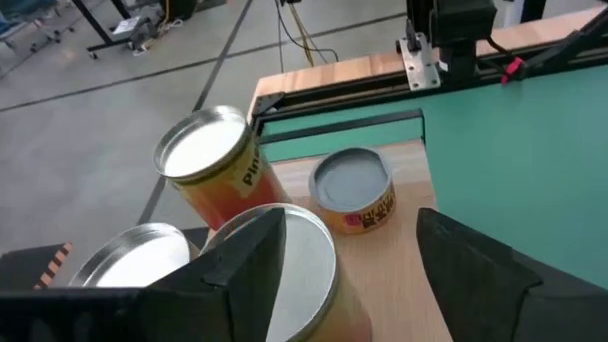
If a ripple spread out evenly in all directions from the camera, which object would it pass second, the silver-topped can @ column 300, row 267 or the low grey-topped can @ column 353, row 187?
the low grey-topped can
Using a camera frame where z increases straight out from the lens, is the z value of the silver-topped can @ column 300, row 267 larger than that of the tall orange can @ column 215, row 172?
no
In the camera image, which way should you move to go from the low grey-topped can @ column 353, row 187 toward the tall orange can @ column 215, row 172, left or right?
left
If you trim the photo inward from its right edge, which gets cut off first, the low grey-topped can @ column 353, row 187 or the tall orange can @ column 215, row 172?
the low grey-topped can
